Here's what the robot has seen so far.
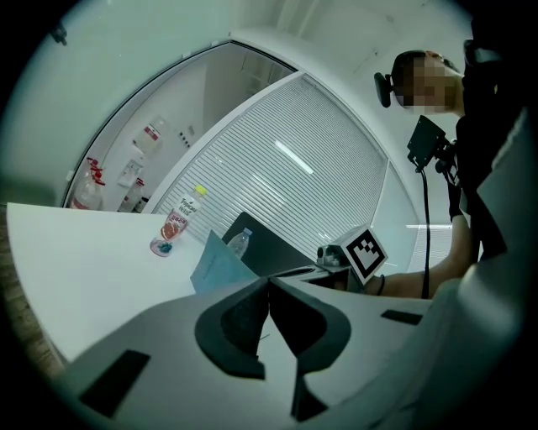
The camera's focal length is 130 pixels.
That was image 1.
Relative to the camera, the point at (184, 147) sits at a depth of 75.9 inches.
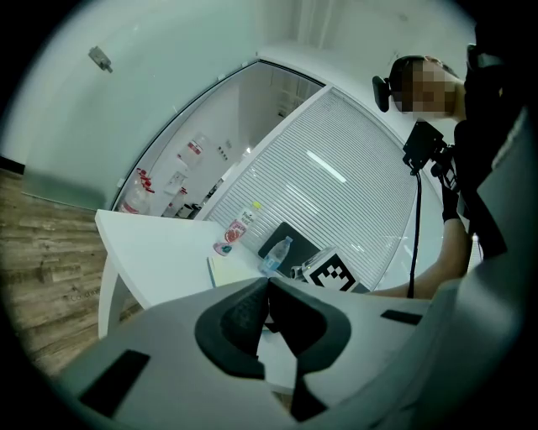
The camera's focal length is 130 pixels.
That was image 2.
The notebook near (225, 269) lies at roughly 13.4 inches from the camera.
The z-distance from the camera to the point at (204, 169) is 81.3 inches.
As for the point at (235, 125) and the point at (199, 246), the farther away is the point at (235, 125).
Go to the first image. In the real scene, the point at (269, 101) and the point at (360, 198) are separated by 39.5 inches, point to point.
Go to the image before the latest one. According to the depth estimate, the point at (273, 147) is 28.1 inches from the camera.
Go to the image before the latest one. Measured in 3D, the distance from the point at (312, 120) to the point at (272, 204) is 28.6 inches.
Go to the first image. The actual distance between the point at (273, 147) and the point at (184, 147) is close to 83.9 inches.
